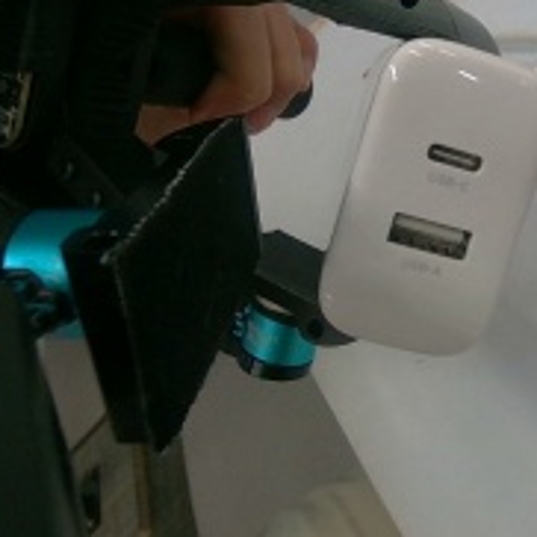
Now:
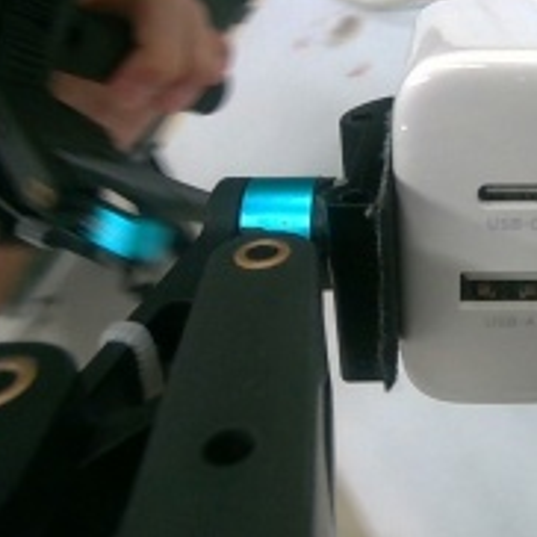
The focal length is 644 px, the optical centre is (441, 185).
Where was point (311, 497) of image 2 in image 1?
on the gripper
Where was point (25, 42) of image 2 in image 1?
moved
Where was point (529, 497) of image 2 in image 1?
out of view
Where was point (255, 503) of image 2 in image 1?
on the gripper
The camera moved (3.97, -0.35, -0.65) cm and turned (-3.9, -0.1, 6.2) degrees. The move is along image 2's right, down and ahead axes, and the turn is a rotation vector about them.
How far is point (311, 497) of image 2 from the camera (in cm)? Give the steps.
Match in image 1: it moves with the camera, so can't triangulate
Depth ≈ 4.5 cm
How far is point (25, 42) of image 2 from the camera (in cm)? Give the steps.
Match in image 1: it moved, so can't triangulate
Depth ≈ 17.9 cm
